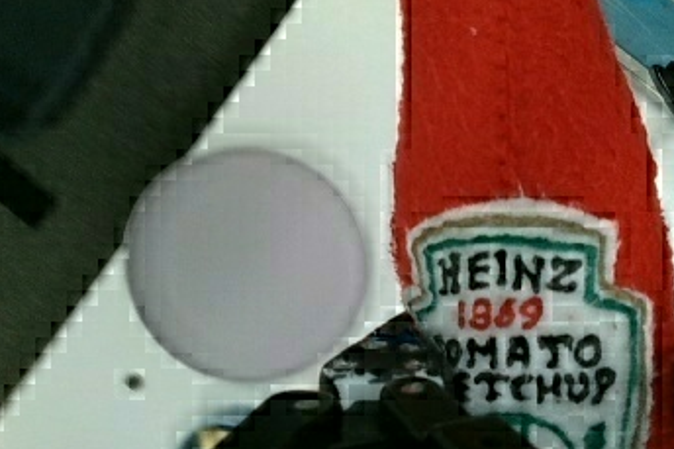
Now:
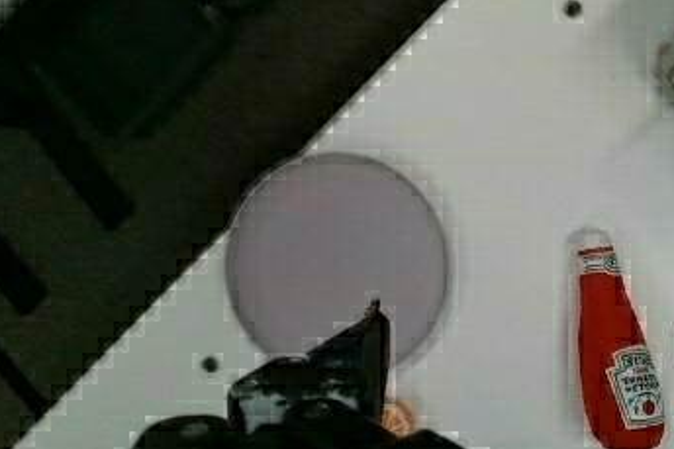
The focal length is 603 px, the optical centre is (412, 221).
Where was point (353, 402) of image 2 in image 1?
on the gripper
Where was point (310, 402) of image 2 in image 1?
on the gripper
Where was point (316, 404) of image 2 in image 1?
on the gripper
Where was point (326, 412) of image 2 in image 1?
on the gripper
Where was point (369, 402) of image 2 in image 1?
on the gripper
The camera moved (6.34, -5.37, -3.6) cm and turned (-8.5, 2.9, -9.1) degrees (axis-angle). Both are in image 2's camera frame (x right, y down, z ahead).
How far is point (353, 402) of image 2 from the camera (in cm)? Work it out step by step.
Match in image 1: it moves with the camera, so can't triangulate
Depth by eye ≈ 10.8 cm
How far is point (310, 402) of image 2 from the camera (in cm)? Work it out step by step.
Match in image 1: it moves with the camera, so can't triangulate
Depth by eye ≈ 10.3 cm
